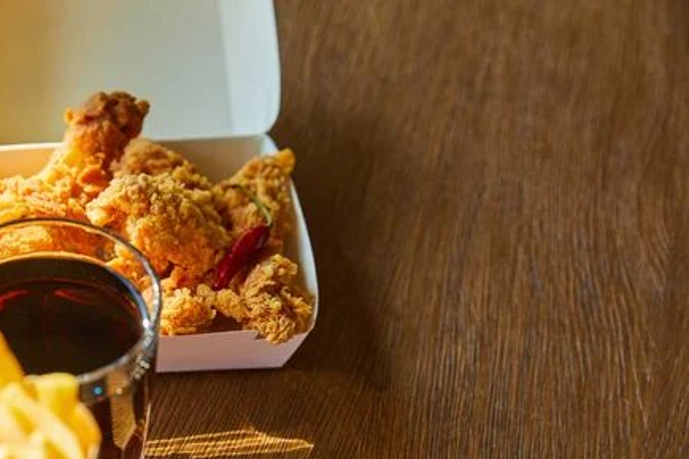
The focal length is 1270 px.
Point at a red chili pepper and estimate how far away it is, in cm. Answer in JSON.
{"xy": [243, 246], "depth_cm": 49.0}
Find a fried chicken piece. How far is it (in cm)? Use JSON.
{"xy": [62, 180], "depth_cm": 50.4}
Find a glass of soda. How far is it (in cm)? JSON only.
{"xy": [69, 334], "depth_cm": 39.8}
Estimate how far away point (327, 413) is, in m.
0.479
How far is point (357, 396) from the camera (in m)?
0.485
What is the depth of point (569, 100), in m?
0.624
